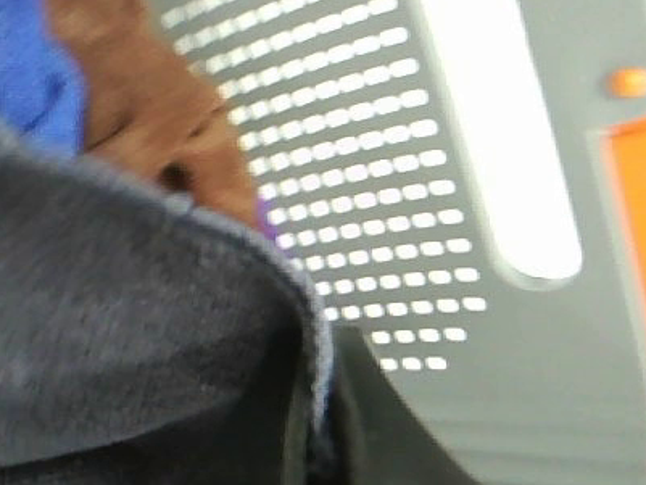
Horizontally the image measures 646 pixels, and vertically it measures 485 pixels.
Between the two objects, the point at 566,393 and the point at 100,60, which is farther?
the point at 566,393

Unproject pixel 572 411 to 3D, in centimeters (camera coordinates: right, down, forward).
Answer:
(7.8, 5.3, 25.8)

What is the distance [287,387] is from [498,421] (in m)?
0.191

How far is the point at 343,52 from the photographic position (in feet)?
0.833

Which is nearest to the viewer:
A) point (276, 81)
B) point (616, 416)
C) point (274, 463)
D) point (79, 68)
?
point (274, 463)

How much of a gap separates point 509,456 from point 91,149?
167 mm

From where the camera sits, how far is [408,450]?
0.282ft

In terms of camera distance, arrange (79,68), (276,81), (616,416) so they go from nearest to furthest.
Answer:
(79,68) < (616,416) < (276,81)

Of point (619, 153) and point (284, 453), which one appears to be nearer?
point (284, 453)

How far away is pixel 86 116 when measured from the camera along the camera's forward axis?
0.214m

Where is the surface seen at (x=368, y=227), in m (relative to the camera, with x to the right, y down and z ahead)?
(0.016, -0.005, 0.281)

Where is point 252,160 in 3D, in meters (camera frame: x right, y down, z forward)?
(-0.027, -0.031, 0.295)

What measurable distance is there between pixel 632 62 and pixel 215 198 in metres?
0.124

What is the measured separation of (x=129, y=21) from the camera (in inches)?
9.47

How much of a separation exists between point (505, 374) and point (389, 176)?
7.6 cm

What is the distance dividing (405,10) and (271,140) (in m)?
0.073

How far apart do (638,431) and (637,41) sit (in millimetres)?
115

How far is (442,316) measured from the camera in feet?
0.914

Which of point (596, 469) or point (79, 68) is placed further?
point (596, 469)

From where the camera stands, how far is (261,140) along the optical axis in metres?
0.289

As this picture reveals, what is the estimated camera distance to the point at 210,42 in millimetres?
277

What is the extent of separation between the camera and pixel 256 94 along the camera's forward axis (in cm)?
27.9

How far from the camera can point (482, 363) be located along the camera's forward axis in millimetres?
275
